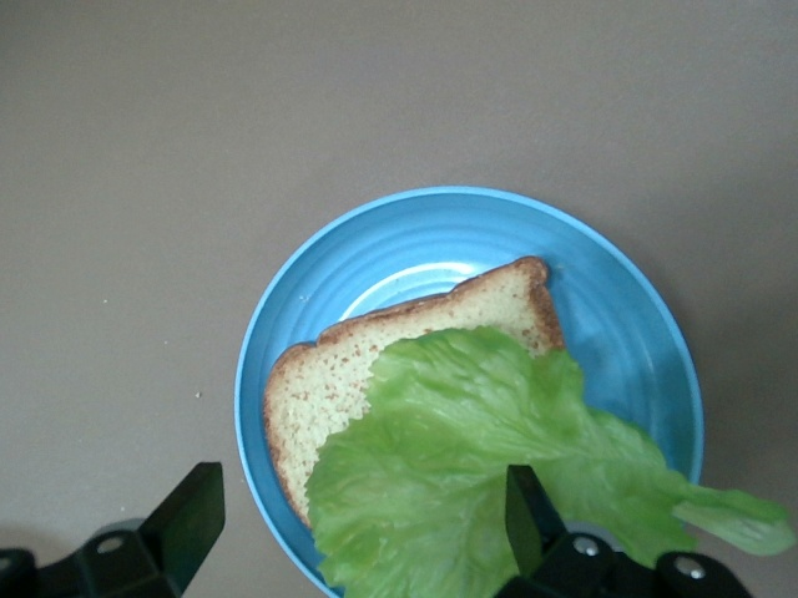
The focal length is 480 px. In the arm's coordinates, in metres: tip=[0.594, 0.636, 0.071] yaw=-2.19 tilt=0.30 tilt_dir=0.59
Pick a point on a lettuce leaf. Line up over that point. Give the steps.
Lettuce leaf: pixel (405, 486)
Spot straight below the gripper: (370, 476)
Gap right in the image: about 0.013 m
Gap up in the image: about -0.002 m
Image right, in the arm's axes = (cos(yaw), sin(yaw)) = (cos(-2.19), sin(-2.19)) = (-0.580, -0.814)
Image up, in the arm's axes = (-sin(yaw), cos(yaw)) = (0.814, -0.580)
Move = gap right * image right + gap up * image up = 0.013 * (-0.580, -0.814) + (-0.002) * (0.814, -0.580) = (-0.009, -0.009) m
New position = tip + move = (0.594, 0.636) + (-0.009, -0.009) = (0.585, 0.627) m
Distance to move = sqrt((-0.009)^2 + (-0.009)^2) = 0.013 m
Lined up already (within 0.02 m)? 0.013 < 0.02, so yes
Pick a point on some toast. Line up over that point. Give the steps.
Toast: pixel (317, 383)
Spot straight below the gripper: (370, 476)
Gap right in the image: about -0.043 m
Gap up in the image: about 0.022 m
Image right, in the arm's axes = (cos(yaw), sin(yaw)) = (cos(-2.19), sin(-2.19)) = (-0.580, -0.814)
Image up, in the arm's axes = (-sin(yaw), cos(yaw)) = (0.814, -0.580)
Move = gap right * image right + gap up * image up = -0.043 * (-0.580, -0.814) + 0.022 * (0.814, -0.580) = (0.043, 0.022) m
New position = tip + move = (0.594, 0.636) + (0.043, 0.022) = (0.637, 0.658) m
Distance to move = sqrt(0.043^2 + 0.022^2) = 0.048 m
Lined up already (within 0.02 m)? 0.048 >= 0.02, so no
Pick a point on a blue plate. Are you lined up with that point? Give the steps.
Blue plate: pixel (408, 243)
Spot straight below the gripper: (370, 476)
Gap right in the image: about -0.002 m
Gap up in the image: about 0.086 m
Image right, in the arm's axes = (cos(yaw), sin(yaw)) = (cos(-2.19), sin(-2.19)) = (-0.580, -0.814)
Image up, in the arm's axes = (-sin(yaw), cos(yaw)) = (0.814, -0.580)
Move = gap right * image right + gap up * image up = -0.002 * (-0.580, -0.814) + 0.086 * (0.814, -0.580) = (0.071, -0.048) m
New position = tip + move = (0.594, 0.636) + (0.071, -0.048) = (0.665, 0.588) m
Distance to move = sqrt(0.071^2 + (-0.048)^2) = 0.086 m
Lined up (within 0.02 m)? 0.086 >= 0.02, so no
